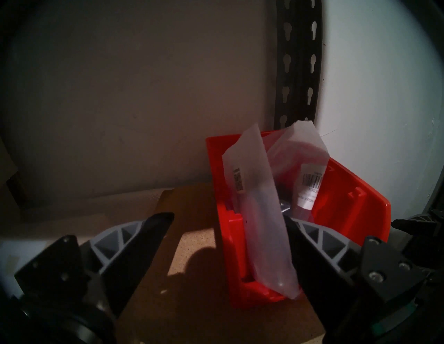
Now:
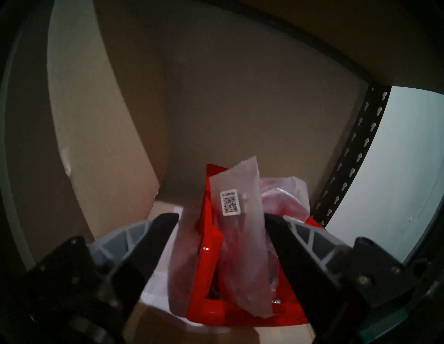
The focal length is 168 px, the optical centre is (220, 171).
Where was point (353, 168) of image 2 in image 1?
[312, 55]
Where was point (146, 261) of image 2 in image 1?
on the gripper
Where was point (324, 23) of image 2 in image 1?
out of view
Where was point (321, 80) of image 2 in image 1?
out of view
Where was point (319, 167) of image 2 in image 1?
[252, 80]
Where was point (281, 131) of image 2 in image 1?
[141, 47]
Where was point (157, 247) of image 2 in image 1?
on the gripper
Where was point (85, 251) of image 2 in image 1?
on the gripper
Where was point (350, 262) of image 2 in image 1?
on the gripper
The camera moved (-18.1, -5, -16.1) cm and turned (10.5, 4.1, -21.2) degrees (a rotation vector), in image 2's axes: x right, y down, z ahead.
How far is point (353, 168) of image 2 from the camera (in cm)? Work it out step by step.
In image 1: (312, 55)
Lens distortion: too large to triangulate
Depth by eye ≈ 36.0 cm
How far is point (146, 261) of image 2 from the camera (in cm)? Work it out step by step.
In image 1: it moves with the camera, so can't triangulate
Depth by eye ≈ 8.3 cm
